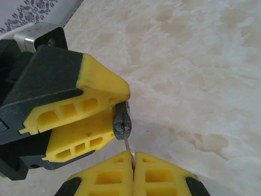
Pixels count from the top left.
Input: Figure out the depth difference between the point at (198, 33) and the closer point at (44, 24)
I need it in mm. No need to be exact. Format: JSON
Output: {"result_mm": 131}
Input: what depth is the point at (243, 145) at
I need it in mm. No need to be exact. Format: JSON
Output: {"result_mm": 185}
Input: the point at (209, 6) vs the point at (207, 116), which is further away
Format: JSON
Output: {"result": "point at (209, 6)"}
